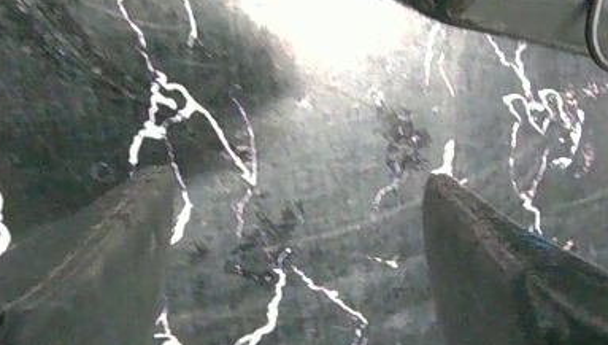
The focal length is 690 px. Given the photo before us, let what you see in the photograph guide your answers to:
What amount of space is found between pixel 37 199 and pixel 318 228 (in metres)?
0.080

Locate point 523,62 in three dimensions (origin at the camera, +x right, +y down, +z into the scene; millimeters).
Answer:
(67, -34, 208)

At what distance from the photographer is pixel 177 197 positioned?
188mm

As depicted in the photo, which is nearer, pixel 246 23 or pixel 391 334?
pixel 246 23

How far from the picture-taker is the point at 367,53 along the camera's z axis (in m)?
0.188

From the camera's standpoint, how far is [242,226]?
0.198 metres

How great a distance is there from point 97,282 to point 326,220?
116 millimetres

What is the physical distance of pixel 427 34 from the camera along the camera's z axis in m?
0.192

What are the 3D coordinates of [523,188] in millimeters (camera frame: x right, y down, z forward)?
(73, 5, 230)

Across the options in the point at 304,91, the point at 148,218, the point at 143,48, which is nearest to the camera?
the point at 148,218

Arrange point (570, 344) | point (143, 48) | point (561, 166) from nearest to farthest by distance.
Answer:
point (570, 344), point (143, 48), point (561, 166)

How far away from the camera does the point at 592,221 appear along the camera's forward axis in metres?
0.248

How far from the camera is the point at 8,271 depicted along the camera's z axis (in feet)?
0.298

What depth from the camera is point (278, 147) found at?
0.191 meters

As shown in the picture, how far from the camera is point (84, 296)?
0.300ft

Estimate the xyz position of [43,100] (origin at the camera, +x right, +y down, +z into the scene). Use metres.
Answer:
(-0.063, -0.017, 0.164)

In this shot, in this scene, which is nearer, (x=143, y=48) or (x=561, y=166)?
(x=143, y=48)

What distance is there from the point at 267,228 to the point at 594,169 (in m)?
0.118

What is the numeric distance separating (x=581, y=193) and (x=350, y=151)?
9.3 cm

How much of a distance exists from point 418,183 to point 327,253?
0.035 metres

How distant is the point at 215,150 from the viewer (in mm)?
185
